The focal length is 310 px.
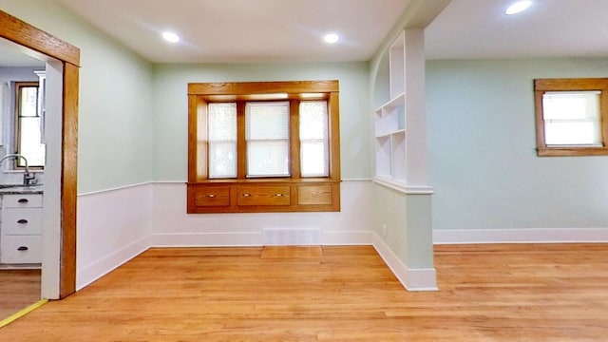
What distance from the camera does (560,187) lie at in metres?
4.09

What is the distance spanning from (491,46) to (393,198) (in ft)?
7.38

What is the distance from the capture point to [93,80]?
2.95 m

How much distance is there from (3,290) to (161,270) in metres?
1.27

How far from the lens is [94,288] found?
9.09 ft

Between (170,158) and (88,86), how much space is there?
4.64 ft

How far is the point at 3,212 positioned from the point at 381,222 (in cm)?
405

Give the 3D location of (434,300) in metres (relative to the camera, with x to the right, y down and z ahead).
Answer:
(1.04, 1.03, 2.46)

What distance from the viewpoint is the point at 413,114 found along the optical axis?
2.71 metres

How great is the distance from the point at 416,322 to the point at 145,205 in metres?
3.41

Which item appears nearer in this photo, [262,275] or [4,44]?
[4,44]

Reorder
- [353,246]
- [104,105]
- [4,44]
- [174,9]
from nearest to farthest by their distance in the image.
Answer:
[4,44], [174,9], [104,105], [353,246]

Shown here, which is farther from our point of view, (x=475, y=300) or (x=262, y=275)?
(x=262, y=275)

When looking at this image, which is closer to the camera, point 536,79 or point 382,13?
point 382,13

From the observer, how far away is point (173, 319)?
2.21 m

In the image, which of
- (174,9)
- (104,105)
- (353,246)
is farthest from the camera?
(353,246)

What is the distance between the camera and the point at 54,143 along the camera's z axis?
99.2 inches

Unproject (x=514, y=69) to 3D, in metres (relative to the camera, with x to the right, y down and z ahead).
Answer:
(2.78, -1.34, 4.09)

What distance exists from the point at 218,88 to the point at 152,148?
1.19m

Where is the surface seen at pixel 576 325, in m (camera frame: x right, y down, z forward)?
(1.83, 1.04, 2.09)

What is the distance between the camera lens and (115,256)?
10.8 ft

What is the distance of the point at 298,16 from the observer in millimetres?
2795

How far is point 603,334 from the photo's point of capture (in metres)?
1.98
